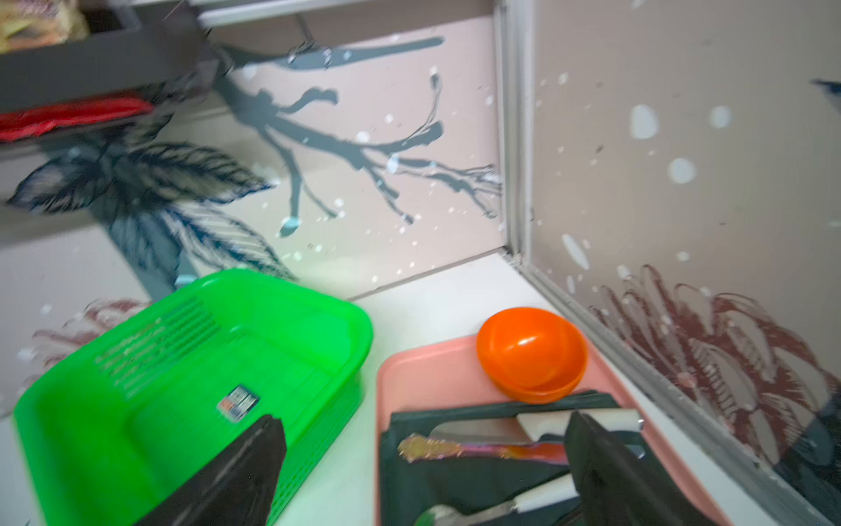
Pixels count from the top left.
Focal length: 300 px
**how far r the fingers from the pink tray at <432, 364>
Reply in plain English.**
The gap is 306 millimeters.

**Give me the depth of the orange bowl at <530, 353>. Reply in plain English.**
341 millimeters.

**Sideways distance, fingertips to the orange bowl at <530, 353>? Reply in plain English.**
123 millimeters to the right, more or less.

